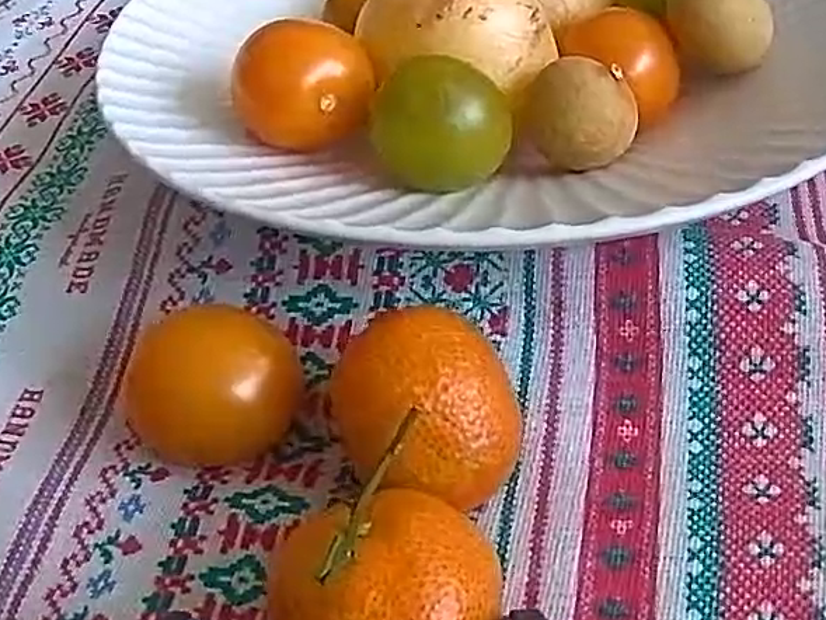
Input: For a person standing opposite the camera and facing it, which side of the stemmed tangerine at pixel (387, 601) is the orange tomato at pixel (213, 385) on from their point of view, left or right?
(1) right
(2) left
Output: (1)
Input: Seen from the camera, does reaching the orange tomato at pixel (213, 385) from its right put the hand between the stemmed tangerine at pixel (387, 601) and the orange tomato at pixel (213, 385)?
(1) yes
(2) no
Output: (1)
